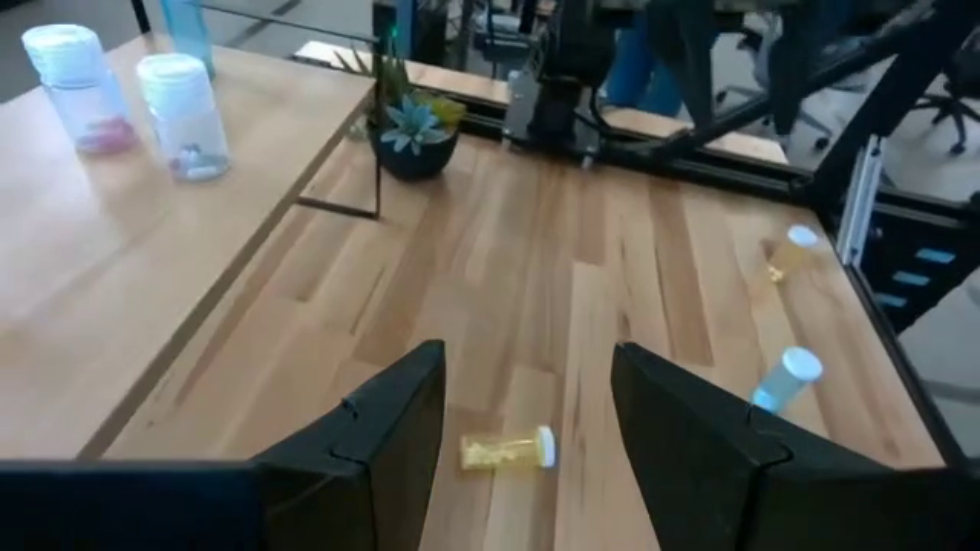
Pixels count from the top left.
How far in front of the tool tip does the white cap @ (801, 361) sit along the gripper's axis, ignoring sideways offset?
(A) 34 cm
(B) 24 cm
B
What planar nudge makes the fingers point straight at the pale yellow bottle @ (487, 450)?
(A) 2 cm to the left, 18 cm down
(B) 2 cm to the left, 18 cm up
A
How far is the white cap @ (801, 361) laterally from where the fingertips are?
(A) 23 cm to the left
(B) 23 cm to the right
B
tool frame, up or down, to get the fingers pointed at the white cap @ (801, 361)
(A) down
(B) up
A
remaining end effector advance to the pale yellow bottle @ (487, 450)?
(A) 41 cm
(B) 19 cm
B
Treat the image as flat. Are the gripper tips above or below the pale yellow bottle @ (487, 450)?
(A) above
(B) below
A
